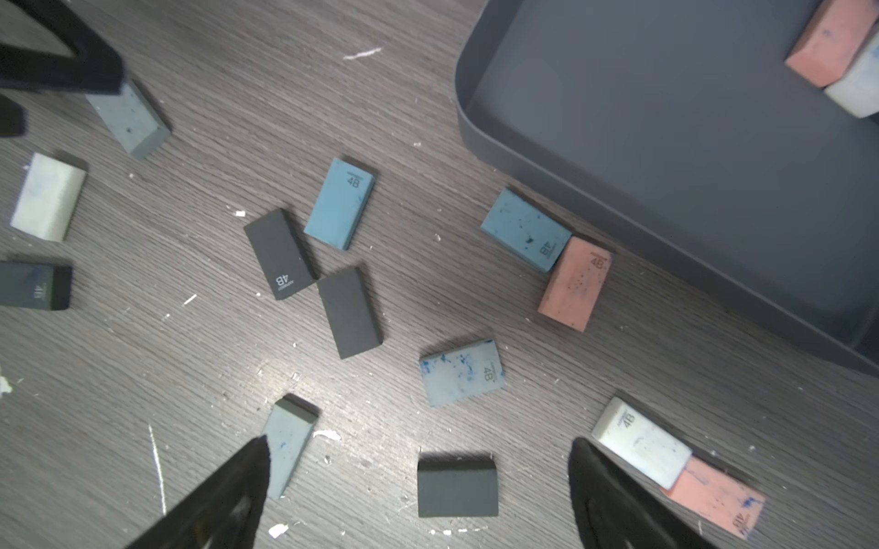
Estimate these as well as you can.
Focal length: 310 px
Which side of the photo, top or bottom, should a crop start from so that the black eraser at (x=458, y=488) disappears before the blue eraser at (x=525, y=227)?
bottom

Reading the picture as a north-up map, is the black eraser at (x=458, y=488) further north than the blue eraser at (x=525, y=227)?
no

